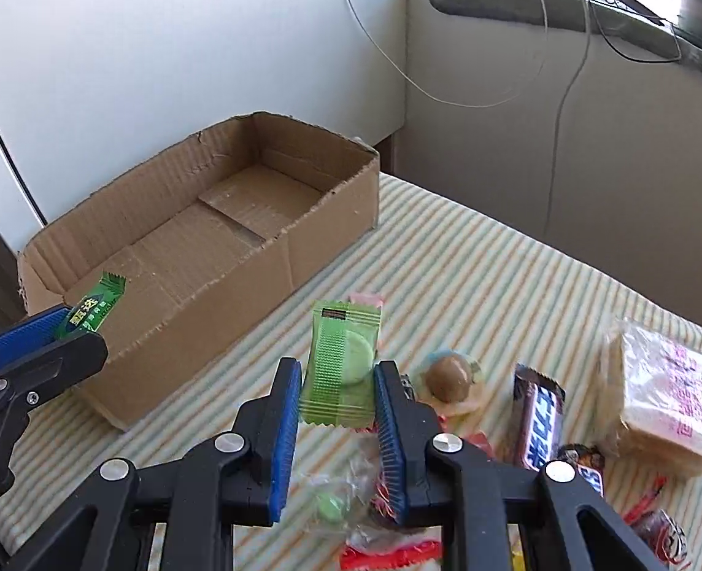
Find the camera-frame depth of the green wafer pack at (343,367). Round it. 12 centimeters
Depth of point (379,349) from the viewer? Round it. 23 centimeters
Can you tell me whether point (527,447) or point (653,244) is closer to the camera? Point (527,447)
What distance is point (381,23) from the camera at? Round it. 49 centimeters
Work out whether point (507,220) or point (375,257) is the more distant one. Point (507,220)
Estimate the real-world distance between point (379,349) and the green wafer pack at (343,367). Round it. 11 centimeters
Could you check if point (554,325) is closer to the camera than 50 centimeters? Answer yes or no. Yes
